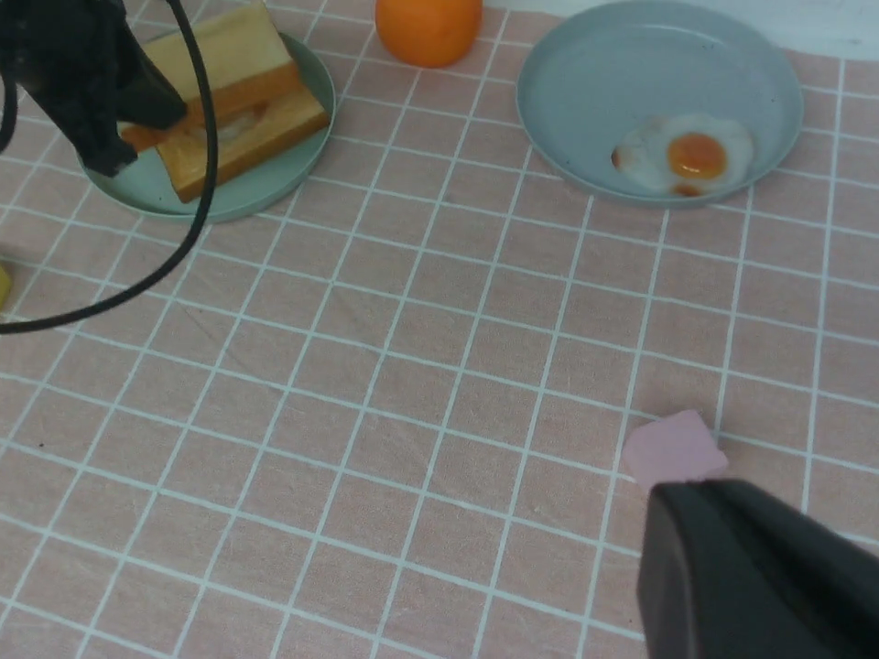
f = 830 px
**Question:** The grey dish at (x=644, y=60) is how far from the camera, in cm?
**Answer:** 59.7 cm

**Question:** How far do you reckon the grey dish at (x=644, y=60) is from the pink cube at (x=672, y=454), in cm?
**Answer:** 32.1 cm

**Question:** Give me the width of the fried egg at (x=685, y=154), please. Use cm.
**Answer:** 8.9 cm

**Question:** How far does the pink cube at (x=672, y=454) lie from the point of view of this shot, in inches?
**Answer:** 16.2 in

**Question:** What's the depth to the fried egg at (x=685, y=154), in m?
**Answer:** 0.542 m

